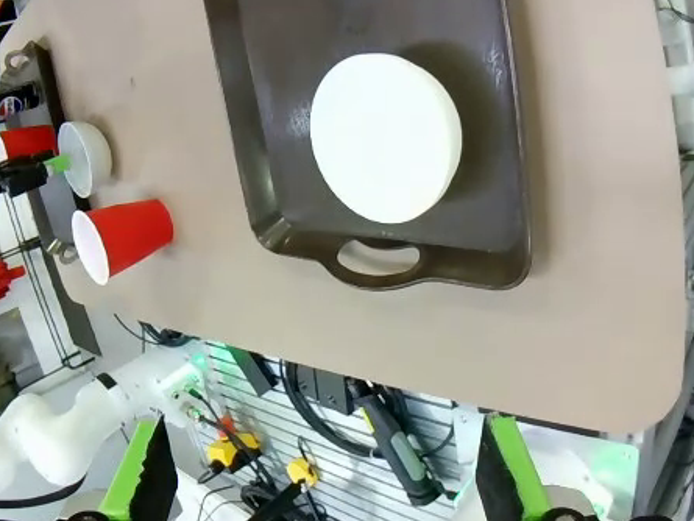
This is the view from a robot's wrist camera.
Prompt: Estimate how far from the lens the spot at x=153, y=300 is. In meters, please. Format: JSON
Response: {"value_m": 0.838}

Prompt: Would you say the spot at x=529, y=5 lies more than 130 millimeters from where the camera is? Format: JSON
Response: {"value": true}

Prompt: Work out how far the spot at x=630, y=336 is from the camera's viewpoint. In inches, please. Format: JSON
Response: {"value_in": 13.4}

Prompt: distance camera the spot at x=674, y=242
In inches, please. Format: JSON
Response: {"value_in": 11.8}

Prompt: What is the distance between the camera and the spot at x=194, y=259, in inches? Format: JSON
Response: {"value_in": 27.6}

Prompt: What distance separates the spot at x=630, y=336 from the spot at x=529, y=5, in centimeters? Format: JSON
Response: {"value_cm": 22.0}

